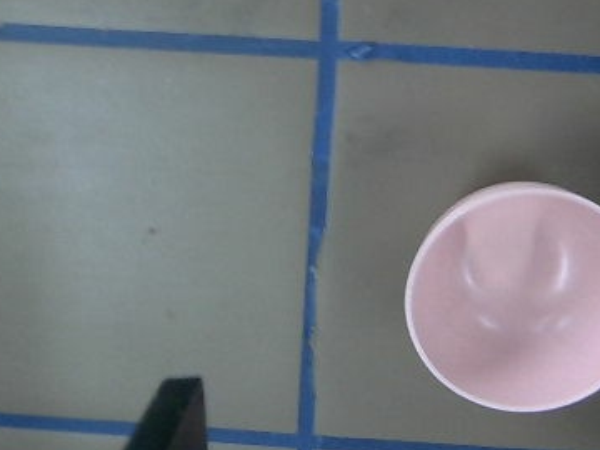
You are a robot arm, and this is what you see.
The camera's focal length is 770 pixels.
Relative to the jaws, the side-to-side position of the small pink bowl at (529, 294) is 70mm to the right.
Moving straight along its axis, the tool tip reaches the level of the small pink bowl at (529, 294) after 266mm.
